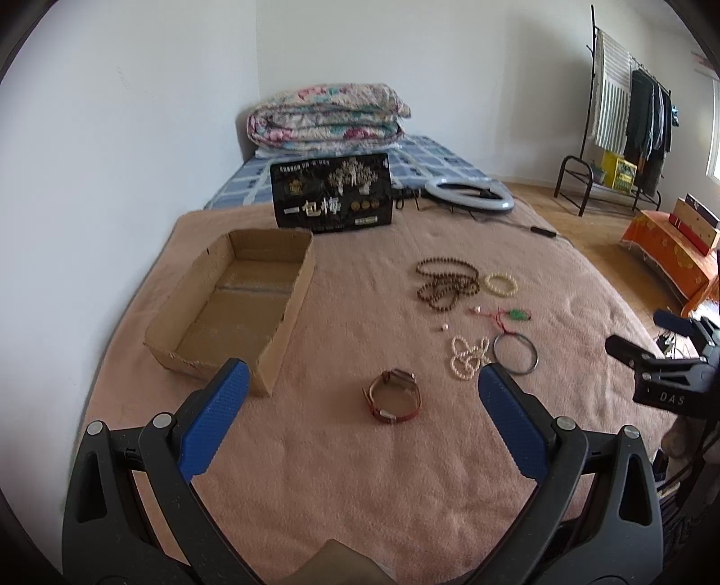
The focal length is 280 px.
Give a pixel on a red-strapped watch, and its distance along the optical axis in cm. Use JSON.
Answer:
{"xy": [395, 396], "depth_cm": 28.2}

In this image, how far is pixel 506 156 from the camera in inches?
67.49

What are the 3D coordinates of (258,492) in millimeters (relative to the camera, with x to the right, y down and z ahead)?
(-99, 200, 195)

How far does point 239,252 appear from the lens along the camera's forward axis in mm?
465

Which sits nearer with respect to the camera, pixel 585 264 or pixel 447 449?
pixel 447 449

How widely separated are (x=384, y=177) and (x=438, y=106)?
1398 millimetres

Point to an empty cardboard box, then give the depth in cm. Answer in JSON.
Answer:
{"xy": [238, 306], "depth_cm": 38.2}

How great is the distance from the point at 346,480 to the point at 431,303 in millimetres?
259

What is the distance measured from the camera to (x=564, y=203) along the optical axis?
162.3cm

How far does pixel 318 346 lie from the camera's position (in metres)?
0.34

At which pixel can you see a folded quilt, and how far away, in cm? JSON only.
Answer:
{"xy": [328, 117], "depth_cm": 107.4}

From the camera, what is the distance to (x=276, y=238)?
444 millimetres

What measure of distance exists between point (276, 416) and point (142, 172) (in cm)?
55.9

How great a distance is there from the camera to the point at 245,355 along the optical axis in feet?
1.03

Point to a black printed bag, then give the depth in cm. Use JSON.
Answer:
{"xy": [333, 193], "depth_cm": 52.5}

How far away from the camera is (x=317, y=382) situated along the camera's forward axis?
29.8 centimetres

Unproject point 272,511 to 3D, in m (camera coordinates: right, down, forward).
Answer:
(-0.083, 0.211, 0.181)

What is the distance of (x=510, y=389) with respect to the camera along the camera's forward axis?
0.274ft

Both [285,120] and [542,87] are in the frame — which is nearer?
[285,120]

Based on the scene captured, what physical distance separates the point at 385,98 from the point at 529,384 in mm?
1196

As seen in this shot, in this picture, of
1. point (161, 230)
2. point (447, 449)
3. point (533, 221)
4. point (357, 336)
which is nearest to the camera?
point (447, 449)
